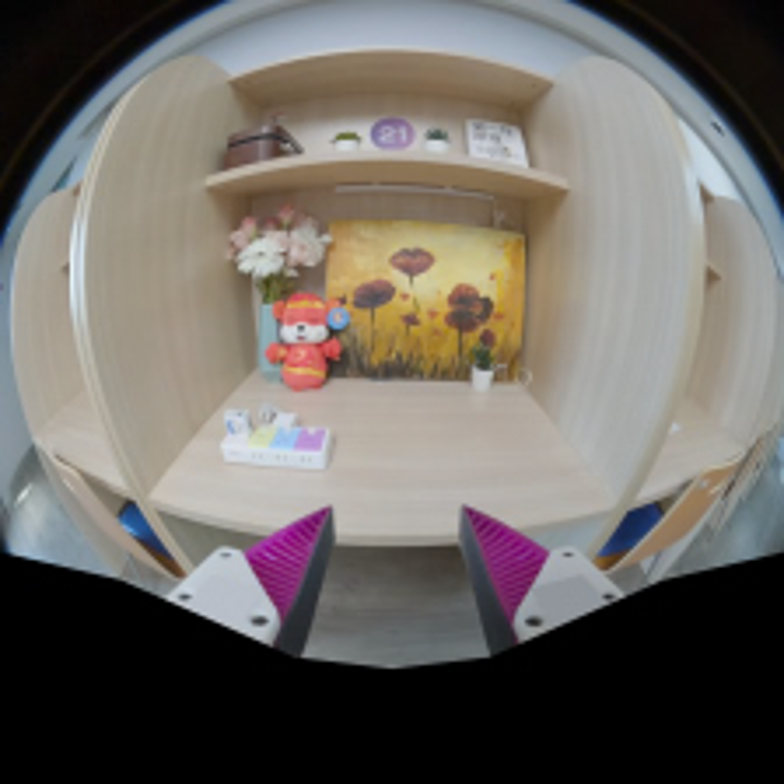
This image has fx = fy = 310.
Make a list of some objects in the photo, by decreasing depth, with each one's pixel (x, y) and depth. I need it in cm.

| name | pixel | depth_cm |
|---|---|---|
| yellow flower painting | [418, 295] | 72.2 |
| small potted plant | [484, 348] | 71.9 |
| light blue vase | [267, 327] | 69.0 |
| red plush toy | [306, 348] | 68.5 |
| pink and white flowers | [271, 253] | 59.3 |
| purple round sign | [390, 134] | 58.5 |
| blue chair | [607, 551] | 53.6 |
| small potted plant | [435, 141] | 47.8 |
| small potted plant | [344, 141] | 47.5 |

